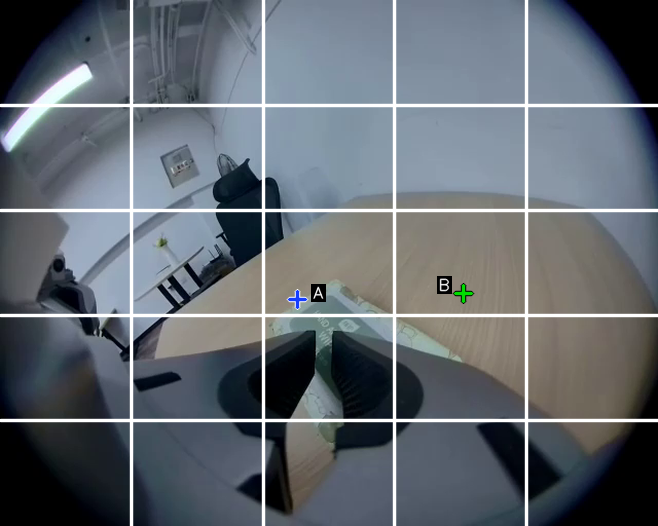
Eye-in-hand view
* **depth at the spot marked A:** 27 cm
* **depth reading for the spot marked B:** 17 cm
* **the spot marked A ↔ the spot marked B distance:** 26 cm
